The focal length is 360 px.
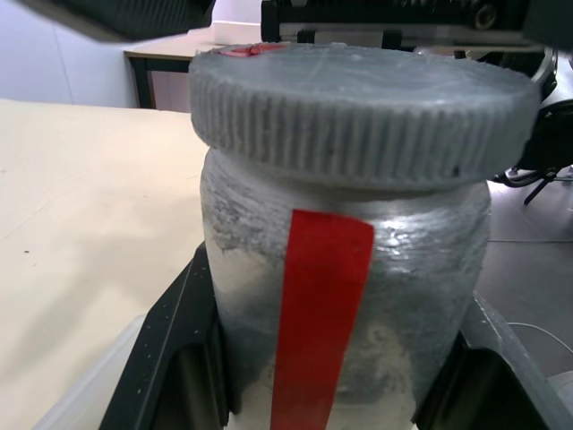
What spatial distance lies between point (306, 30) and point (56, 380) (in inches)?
8.42

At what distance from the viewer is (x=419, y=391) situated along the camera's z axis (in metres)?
0.063

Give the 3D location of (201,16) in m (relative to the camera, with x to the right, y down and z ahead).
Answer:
(-0.021, -0.048, 0.085)

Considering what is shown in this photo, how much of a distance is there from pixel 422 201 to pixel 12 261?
315 mm

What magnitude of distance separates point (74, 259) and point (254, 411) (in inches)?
10.30

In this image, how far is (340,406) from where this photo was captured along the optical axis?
0.198 ft

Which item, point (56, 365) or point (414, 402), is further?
point (56, 365)

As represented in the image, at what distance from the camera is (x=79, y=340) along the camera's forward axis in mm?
212

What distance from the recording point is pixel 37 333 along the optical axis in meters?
0.214

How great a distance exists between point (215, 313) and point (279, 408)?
0.067 feet

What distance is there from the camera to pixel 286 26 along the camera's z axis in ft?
0.316

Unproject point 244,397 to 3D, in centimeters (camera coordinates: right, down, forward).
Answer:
(-0.8, 3.4, 6.6)

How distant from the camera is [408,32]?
0.280 feet

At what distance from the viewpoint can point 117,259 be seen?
275 mm

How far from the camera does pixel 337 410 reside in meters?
0.061

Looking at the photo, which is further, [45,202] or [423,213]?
[45,202]

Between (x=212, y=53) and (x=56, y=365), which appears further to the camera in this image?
(x=56, y=365)

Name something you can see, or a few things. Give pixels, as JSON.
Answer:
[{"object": "jar", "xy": [345, 305]}]
